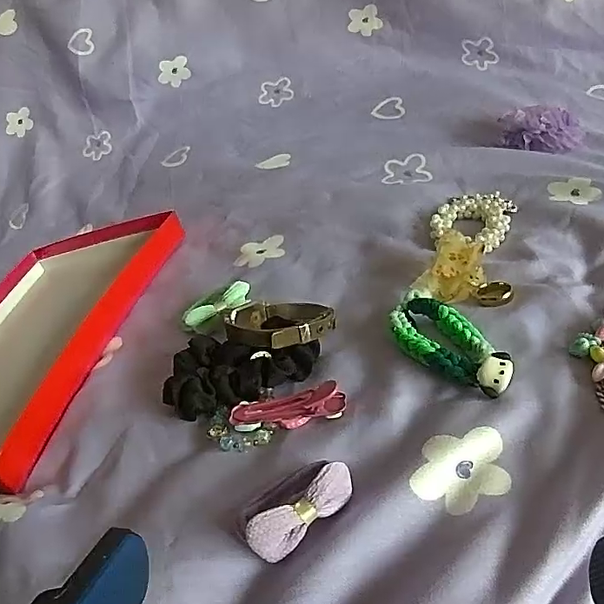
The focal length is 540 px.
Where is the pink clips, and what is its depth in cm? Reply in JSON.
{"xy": [288, 408], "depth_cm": 26.3}
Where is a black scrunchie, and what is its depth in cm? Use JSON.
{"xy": [224, 375], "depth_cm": 28.1}
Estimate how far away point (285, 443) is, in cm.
25.4
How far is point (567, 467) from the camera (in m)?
0.21
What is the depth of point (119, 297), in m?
0.37
